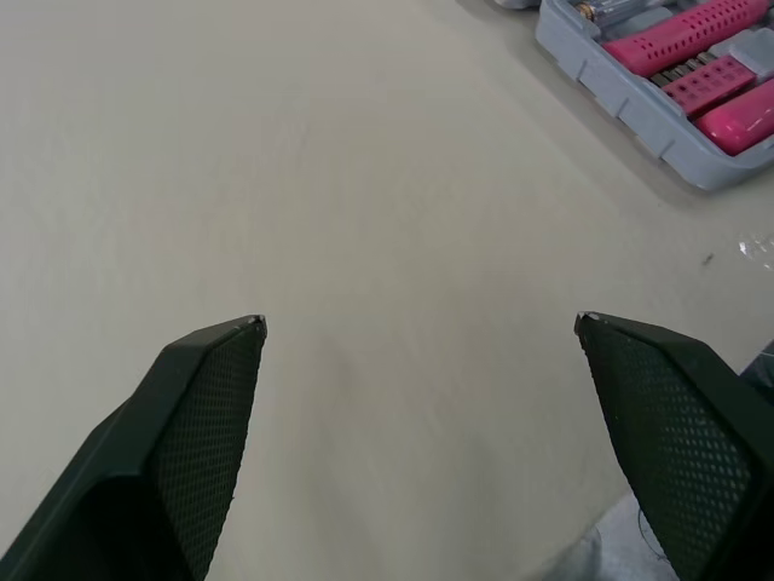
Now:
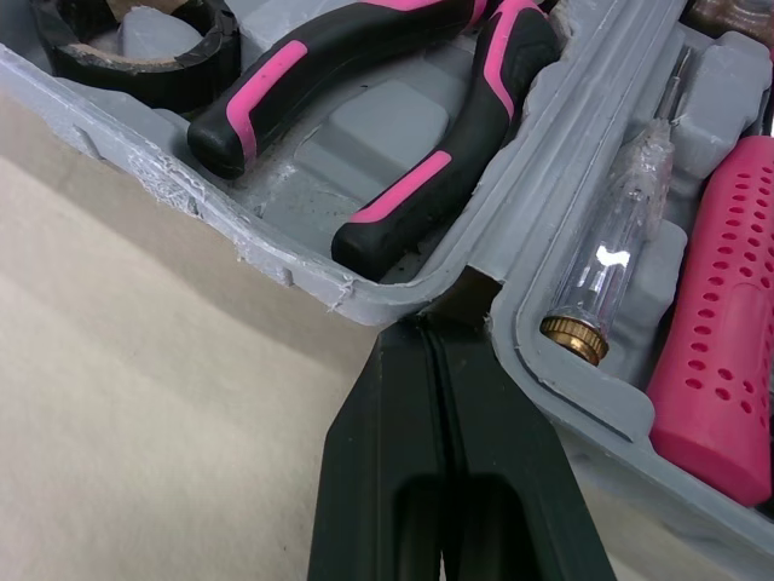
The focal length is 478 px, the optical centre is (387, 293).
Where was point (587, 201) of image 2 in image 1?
out of view
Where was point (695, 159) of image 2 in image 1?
out of view
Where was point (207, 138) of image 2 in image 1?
out of view
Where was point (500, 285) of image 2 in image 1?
out of view
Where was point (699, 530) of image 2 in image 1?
[607, 77]
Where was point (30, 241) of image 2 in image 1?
out of view
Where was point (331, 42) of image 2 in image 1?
out of view
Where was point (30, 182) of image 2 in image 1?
out of view
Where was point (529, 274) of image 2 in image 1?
out of view
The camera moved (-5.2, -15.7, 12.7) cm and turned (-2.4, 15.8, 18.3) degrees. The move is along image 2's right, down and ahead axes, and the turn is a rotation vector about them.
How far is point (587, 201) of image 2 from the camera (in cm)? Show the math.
Match in image 1: out of view, so can't triangulate
Depth by eye ≈ 10.5 cm
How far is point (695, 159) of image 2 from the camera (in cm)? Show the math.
Match in image 1: out of view, so can't triangulate
Depth by eye ≈ 12.8 cm
